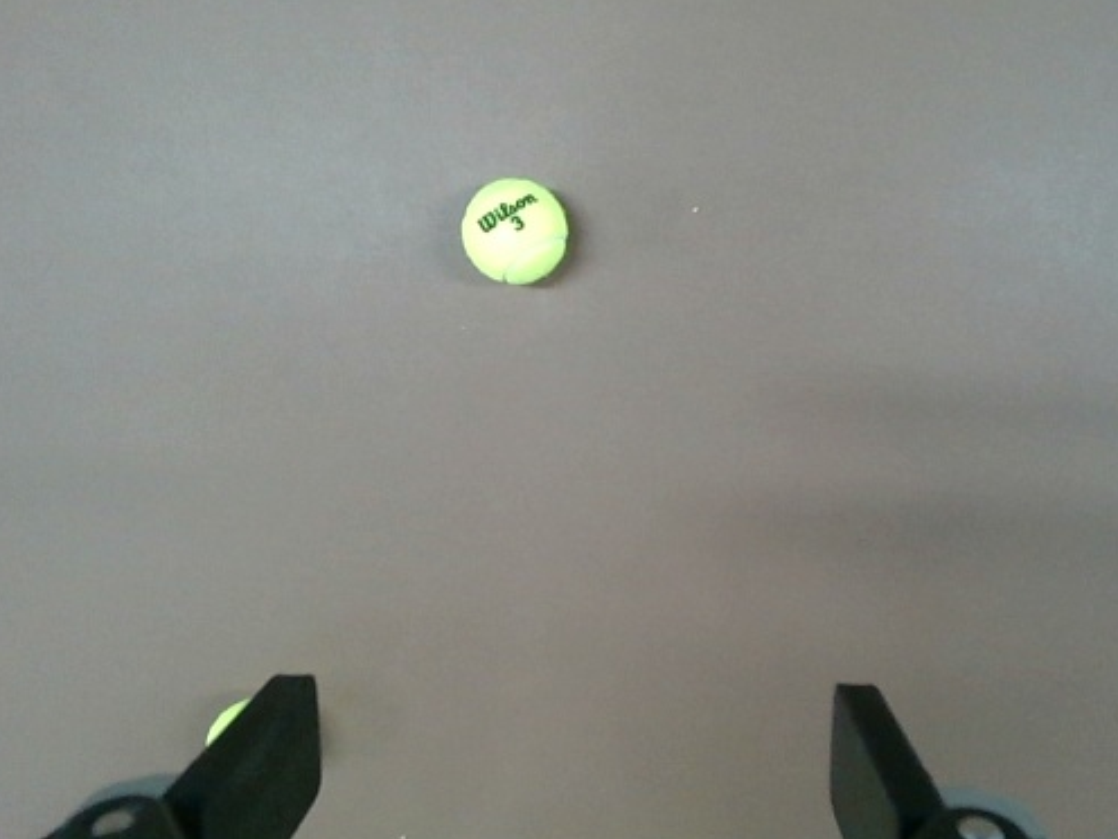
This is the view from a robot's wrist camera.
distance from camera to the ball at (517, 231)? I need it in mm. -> 546 mm
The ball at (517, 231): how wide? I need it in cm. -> 6.9 cm
